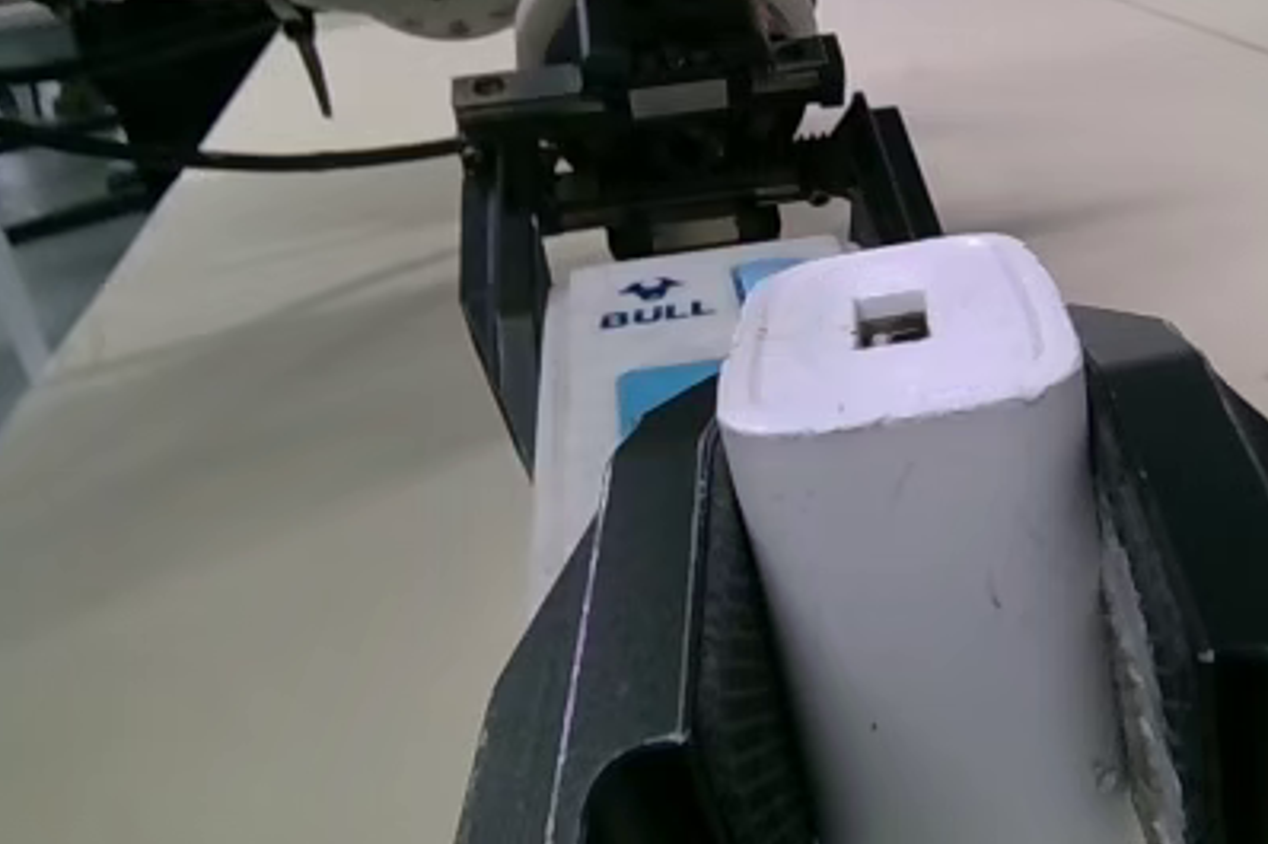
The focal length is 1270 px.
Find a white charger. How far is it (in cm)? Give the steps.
Location: (928, 587)
Endpoints: (774, 634), (1102, 583)
Size in pixels = √((1102 − 774)² + (634 − 583)²) = 332 px
Physical size ≈ 2.0 cm
Distance from the camera = focal length × physical size ÷ size in pixels = 1270 × 2.0 ÷ 332 = 7.7 cm
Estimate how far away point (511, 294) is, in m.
0.20
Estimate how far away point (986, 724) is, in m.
0.07
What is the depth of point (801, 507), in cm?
7.3
